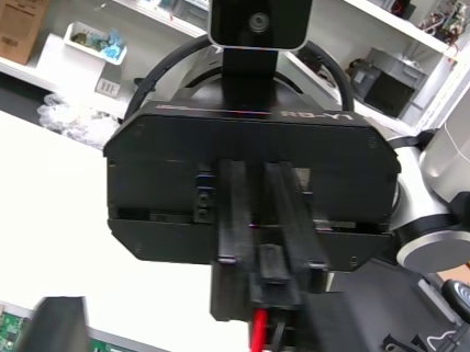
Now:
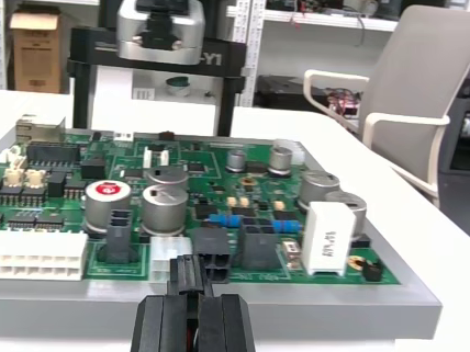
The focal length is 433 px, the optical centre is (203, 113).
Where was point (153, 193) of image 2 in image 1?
out of view
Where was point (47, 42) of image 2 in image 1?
[33, 7]
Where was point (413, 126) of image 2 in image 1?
hidden
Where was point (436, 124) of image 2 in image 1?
hidden
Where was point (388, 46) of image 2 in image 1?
hidden
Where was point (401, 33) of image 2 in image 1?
hidden
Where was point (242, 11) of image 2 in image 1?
hidden
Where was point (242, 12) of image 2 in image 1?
hidden
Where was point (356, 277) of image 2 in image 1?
out of view
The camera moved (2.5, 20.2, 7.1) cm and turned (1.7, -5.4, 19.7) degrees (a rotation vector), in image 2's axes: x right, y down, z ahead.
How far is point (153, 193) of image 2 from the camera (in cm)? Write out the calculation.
Same point in image 1: out of view, so can't triangulate
Depth by eye ≈ 18.5 cm
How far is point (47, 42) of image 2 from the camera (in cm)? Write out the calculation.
Same point in image 1: (33, 7)
Lens distortion: small
With the camera's turn undone = (33, 7) rotated by (-1.7, 5.4, -19.7) degrees = (56, 78)
Shift in y = 78 − 42 = 36 px
Pixels from centre = 78 − 113 = -35 px
Depth = (focal length × move down − pixels from centre × move ahead) ÷ shift = (433 × 20.2 − (-35) × 7.1) ÷ 36 = (8746.6 − (-248.5)) ÷ 36 = 8995.1 ÷ 36 = 249.9 cm
